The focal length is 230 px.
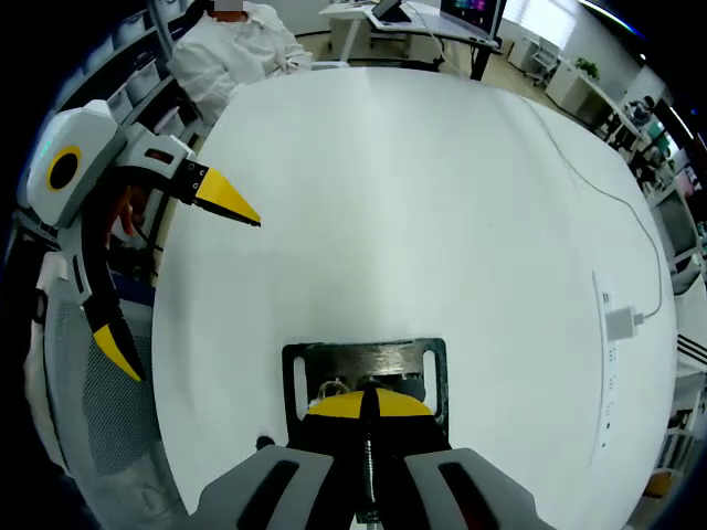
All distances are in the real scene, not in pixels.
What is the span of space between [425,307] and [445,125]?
265 millimetres

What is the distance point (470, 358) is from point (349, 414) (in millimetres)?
147

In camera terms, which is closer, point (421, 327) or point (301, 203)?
point (421, 327)

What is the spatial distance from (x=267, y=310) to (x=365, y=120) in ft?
0.88

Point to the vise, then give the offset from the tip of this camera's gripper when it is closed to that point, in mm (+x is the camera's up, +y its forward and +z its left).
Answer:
(365, 359), offset (12, 19, 4)

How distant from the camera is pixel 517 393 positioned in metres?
0.17

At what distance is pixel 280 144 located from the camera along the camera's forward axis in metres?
0.25

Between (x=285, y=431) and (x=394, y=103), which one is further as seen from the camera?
(x=394, y=103)

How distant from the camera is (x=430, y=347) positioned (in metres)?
0.18

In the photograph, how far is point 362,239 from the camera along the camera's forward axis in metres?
0.21

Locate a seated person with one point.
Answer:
[236,50]

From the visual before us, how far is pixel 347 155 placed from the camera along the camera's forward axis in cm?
24.5

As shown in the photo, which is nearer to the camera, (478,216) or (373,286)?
(373,286)

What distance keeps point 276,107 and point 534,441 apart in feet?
1.87

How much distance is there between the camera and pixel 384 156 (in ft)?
0.80

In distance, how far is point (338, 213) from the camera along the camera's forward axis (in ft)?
0.73

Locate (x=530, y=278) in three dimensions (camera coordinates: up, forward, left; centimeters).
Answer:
(0.3, 20.7, -17.9)

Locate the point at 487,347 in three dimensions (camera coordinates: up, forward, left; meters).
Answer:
(-0.060, 0.188, -0.113)

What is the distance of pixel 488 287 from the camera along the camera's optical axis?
0.20 metres
